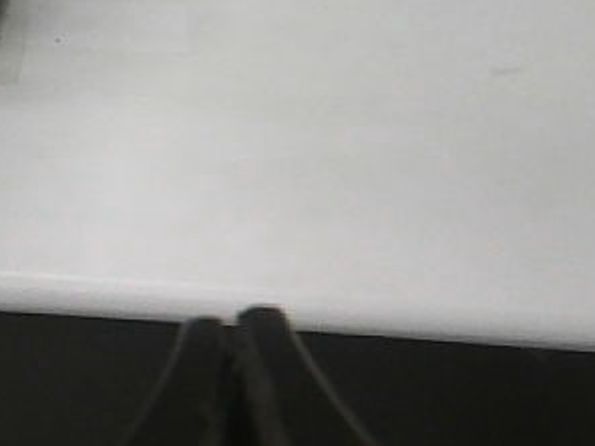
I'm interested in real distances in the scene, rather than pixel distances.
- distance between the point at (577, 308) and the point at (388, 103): 4.6 inches
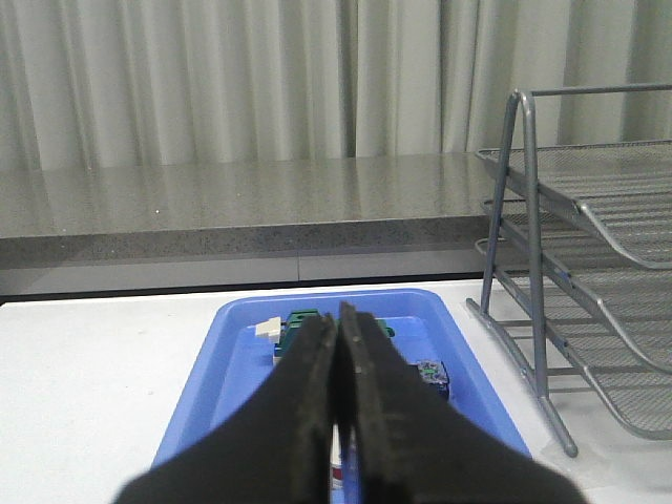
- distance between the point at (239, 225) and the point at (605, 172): 18.6 inches
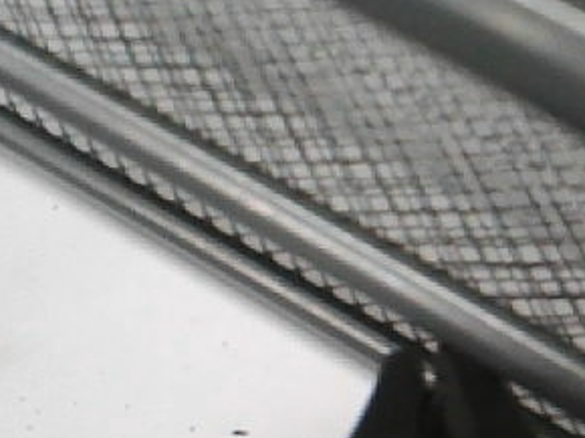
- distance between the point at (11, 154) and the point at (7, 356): 1.7 inches
